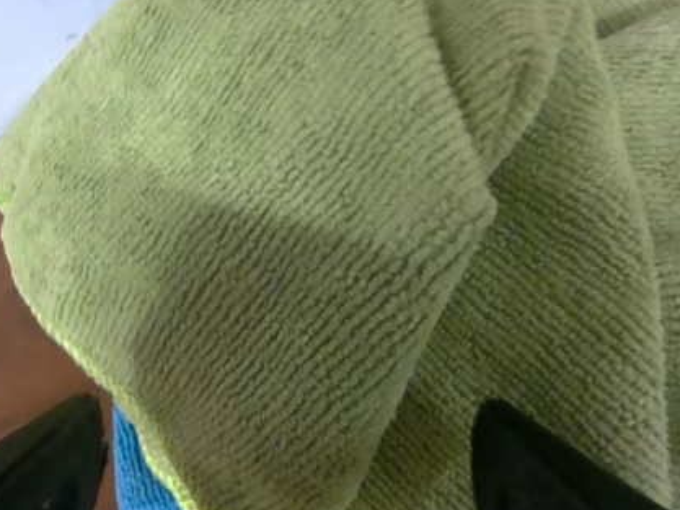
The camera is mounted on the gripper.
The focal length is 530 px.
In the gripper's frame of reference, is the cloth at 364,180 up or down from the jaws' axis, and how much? 4.6 centimetres up
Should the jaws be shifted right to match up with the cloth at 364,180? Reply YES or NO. YES
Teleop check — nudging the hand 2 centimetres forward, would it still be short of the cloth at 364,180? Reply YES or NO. NO
